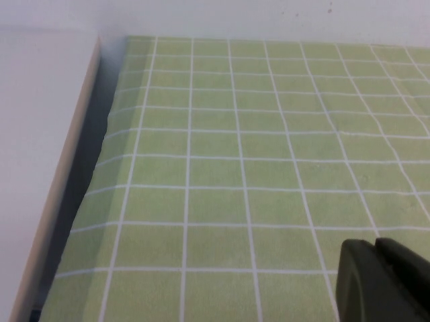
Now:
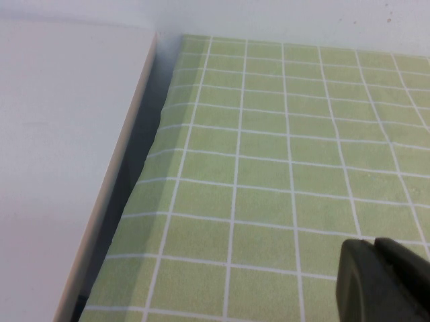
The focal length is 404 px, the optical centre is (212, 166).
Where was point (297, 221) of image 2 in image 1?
[250, 218]
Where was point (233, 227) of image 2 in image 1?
[187, 230]
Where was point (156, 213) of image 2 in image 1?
[106, 224]
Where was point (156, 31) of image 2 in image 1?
[99, 34]
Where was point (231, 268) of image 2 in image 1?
[186, 273]
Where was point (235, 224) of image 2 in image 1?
[189, 227]
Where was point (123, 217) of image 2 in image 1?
[72, 231]
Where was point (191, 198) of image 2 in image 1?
[143, 204]
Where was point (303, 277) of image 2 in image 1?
[258, 273]
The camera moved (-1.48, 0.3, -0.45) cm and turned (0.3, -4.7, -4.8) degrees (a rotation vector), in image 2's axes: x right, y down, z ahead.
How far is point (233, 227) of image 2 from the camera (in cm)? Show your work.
Match in image 1: (187, 230)
Lens distortion: small
Without the rotation = (187, 230) rotated by (-0.3, 4.7, 4.8) degrees = (215, 231)
Shift in x = 215 − 233 = -18 px
Pixels from centre = 215 − 212 = 3 px
Depth = (focal length × move right − pixels from centre × move ahead) / shift = (404 × (-1.48) − 3 × (-0.45)) / (-18) = (-597.92 − (-1.35)) / (-18) = -596.57 / (-18) = 33.1 cm
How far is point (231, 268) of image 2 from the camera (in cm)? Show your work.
Match in image 1: (186, 273)
Lens distortion: small
Without the rotation = (186, 273) rotated by (-0.3, 4.7, 4.8) degrees = (210, 274)
Shift in x = 210 − 231 = -21 px
Pixels from centre = 210 − 212 = -2 px
Depth = (focal length × move right − pixels from centre × move ahead) / shift = (404 × (-1.48) − (-2) × (-0.45)) / (-21) = (-597.92 − 0.9) / (-21) = -598.82 / (-21) = 28.5 cm
